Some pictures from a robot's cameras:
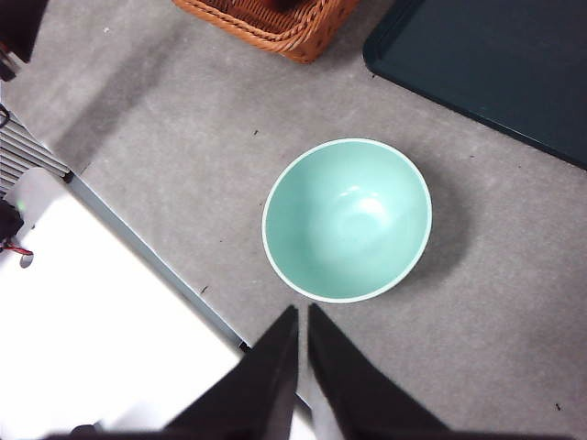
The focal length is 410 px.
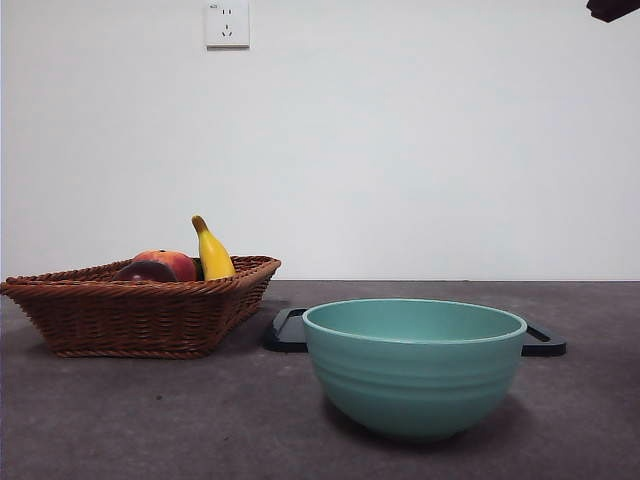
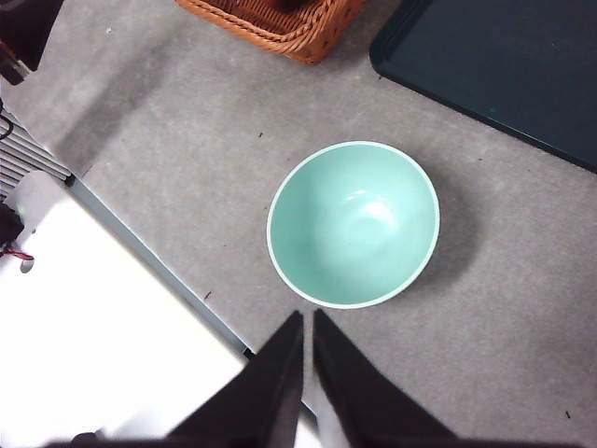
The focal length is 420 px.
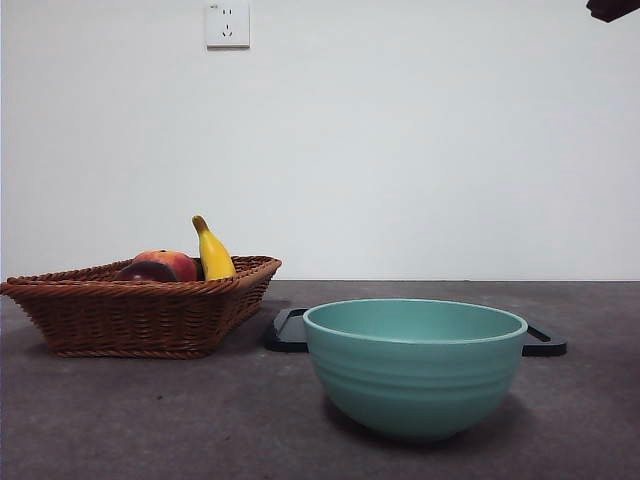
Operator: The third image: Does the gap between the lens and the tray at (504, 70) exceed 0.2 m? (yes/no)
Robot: yes
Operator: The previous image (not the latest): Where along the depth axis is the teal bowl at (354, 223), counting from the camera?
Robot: approx. 0.342 m
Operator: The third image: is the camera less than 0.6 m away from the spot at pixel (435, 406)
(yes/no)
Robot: yes
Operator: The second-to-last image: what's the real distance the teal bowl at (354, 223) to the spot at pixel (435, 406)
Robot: approx. 0.144 m
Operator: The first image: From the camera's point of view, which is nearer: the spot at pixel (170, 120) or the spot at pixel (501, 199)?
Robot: the spot at pixel (501, 199)
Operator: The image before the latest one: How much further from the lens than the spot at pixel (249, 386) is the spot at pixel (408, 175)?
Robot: approx. 0.223 m
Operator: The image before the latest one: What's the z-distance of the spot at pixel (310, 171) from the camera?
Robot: approx. 0.324 m
